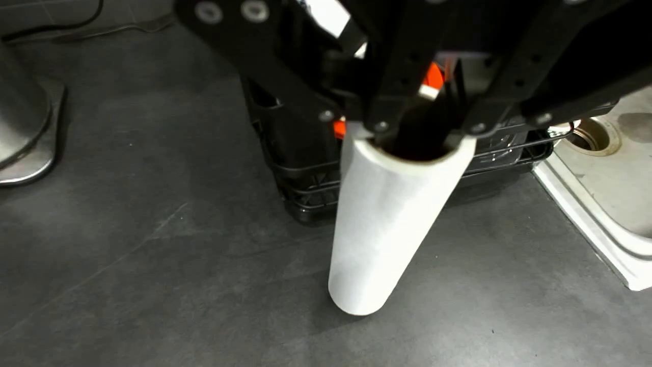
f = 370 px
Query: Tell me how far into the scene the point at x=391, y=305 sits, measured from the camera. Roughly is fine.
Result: approx. 0.38 m
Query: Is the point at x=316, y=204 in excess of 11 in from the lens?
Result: yes
